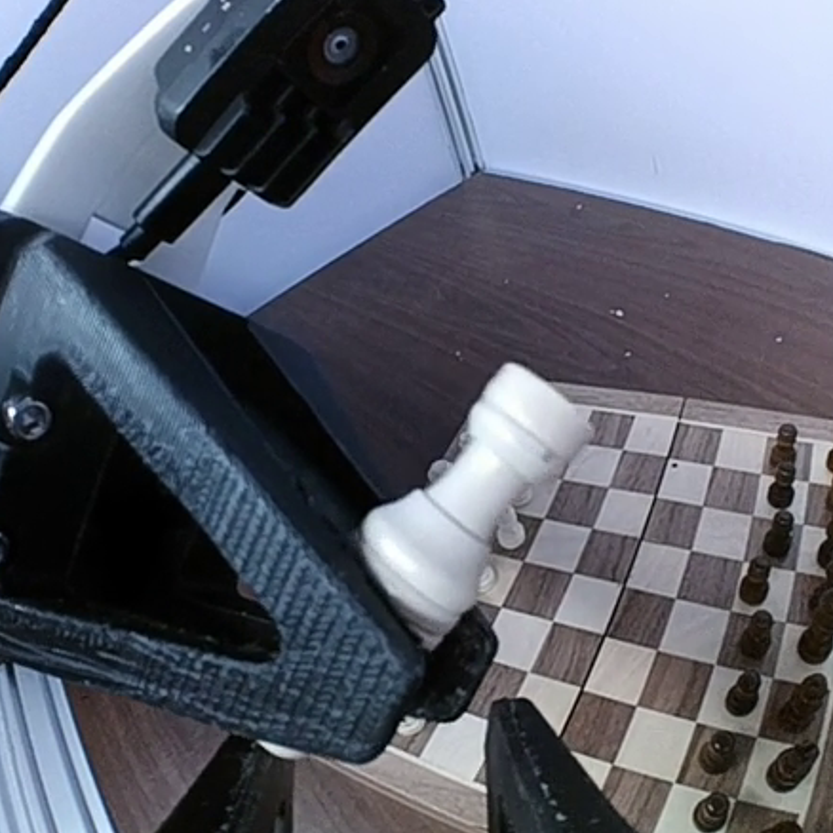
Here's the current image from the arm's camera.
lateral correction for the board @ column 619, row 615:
Right.
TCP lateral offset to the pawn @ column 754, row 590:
Right 18 centimeters.
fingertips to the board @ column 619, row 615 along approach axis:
16 centimeters.
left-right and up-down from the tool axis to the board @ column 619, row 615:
Right 12 centimeters, then down 14 centimeters.
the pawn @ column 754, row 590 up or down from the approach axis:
Down.
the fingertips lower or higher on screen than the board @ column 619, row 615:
Lower.
